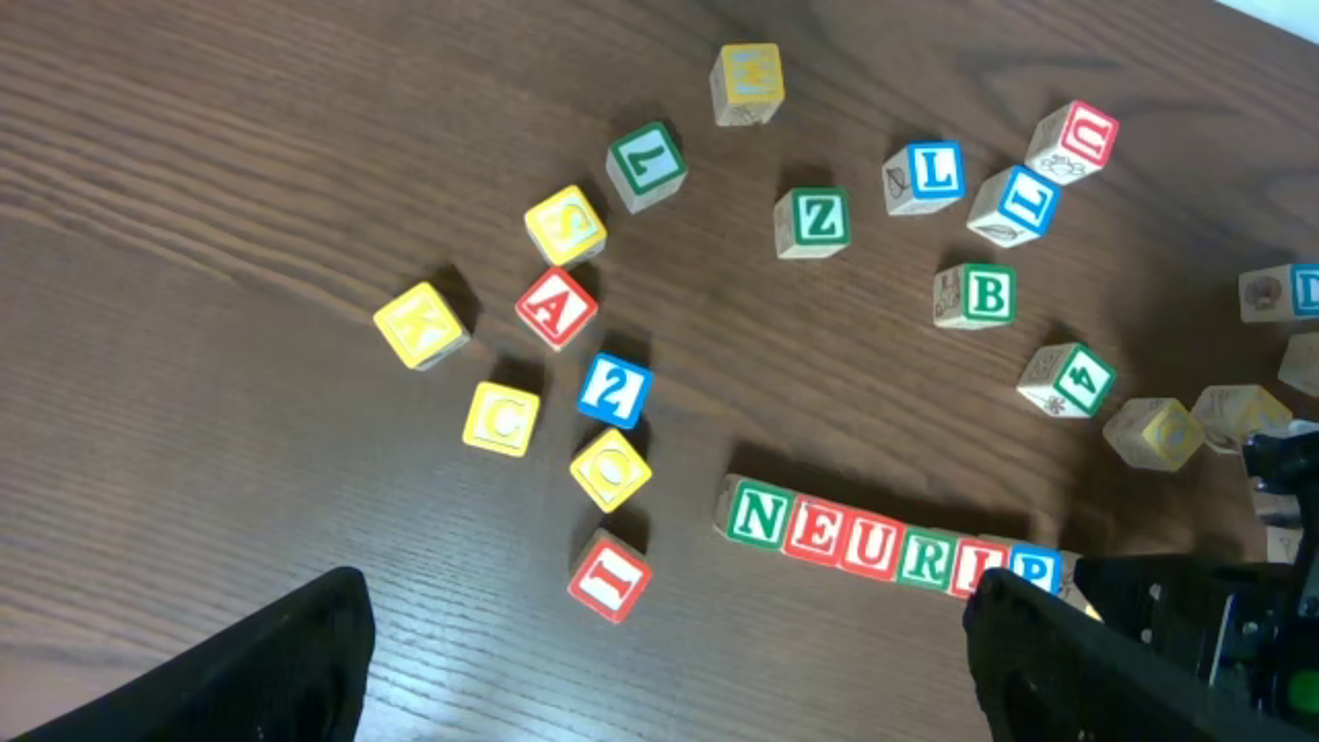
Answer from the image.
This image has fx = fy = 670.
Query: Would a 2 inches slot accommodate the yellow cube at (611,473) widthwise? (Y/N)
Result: Y
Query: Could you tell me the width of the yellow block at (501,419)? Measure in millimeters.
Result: Somewhere near 30 millimeters.
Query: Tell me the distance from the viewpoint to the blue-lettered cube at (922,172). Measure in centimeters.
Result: 35.0 centimeters or so.
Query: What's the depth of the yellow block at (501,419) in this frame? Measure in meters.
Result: The depth is 0.314 meters.
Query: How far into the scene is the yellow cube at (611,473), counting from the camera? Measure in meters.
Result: Estimated at 0.320 meters.
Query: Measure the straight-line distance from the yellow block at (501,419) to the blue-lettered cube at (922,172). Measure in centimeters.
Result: Roughly 24.9 centimeters in a straight line.
